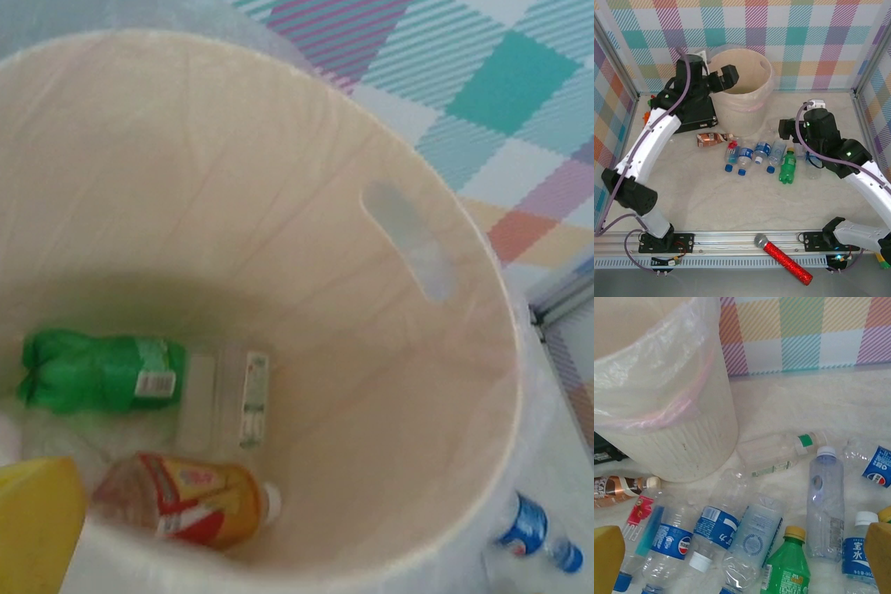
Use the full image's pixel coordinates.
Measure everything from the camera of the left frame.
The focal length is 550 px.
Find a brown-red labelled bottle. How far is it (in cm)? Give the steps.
Location: (184, 502)
Edges: (173, 540), (188, 459)
Size in the image = sqrt((188 - 173)^2 + (540 - 459)^2) = 82 px
Physical size ≈ 4.5 cm
Distance from the camera = focal length * physical size / size in the image = 550 * 4.5 / 82 = 30.2 cm
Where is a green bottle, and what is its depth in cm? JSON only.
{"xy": [101, 371], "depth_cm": 39.7}
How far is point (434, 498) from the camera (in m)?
0.231
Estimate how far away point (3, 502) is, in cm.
7.3
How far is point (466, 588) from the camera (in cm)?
52.2
